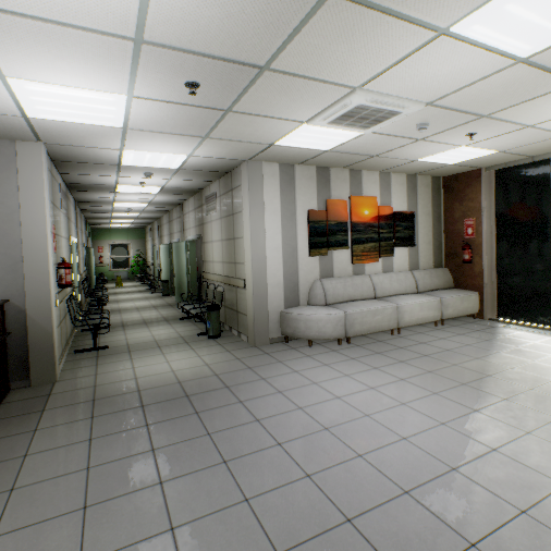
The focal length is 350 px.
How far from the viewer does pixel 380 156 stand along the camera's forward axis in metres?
6.00

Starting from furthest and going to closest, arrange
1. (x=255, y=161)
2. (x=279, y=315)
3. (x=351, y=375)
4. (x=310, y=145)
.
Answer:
(x=279, y=315) → (x=255, y=161) → (x=310, y=145) → (x=351, y=375)

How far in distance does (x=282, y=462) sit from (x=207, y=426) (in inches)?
38.6

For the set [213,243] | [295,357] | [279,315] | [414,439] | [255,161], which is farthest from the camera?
[213,243]

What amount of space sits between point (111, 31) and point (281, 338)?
5.18 m

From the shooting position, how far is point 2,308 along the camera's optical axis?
466 cm

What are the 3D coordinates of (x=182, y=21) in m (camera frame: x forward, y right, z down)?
(2.27, -0.62, -1.71)

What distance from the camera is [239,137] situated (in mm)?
4760

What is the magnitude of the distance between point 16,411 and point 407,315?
6.10 meters

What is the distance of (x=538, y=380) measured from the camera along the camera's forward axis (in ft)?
13.9

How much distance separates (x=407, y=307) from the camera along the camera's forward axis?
667cm

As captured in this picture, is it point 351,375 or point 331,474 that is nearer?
point 331,474

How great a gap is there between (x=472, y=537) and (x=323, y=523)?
2.85ft

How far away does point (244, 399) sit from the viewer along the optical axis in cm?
415

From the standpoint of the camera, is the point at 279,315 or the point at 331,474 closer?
the point at 331,474

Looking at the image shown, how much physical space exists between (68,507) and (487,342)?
6.06m

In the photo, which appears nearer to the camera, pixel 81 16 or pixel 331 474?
pixel 81 16

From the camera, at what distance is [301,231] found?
658 centimetres

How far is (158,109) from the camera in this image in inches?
147

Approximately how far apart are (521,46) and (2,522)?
16.8 ft

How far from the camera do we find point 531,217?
6.64 m

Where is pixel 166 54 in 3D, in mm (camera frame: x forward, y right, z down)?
(2676, -854, -1736)

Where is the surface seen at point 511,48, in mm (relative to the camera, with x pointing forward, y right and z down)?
(2674, 1918, -1848)
